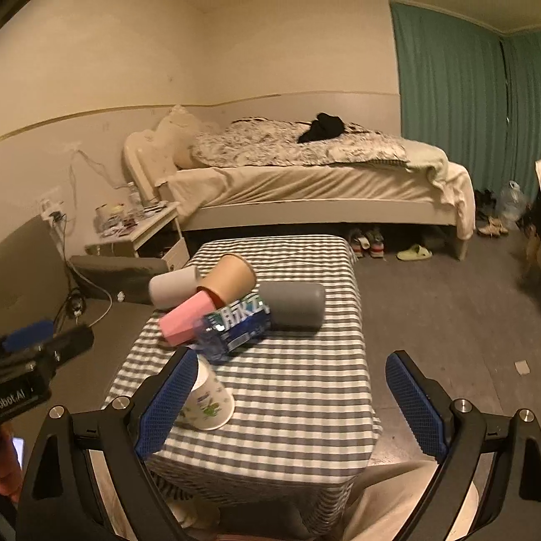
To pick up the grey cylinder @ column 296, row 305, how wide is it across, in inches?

3.4 inches.

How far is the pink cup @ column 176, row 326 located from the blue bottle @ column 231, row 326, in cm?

10.2 centimetres.

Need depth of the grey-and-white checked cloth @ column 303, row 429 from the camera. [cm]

27.1 centimetres.

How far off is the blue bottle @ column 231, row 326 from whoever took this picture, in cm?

34.9 centimetres.

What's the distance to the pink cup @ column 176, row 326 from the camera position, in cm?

37.3 centimetres.

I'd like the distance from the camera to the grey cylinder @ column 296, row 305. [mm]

383 millimetres.

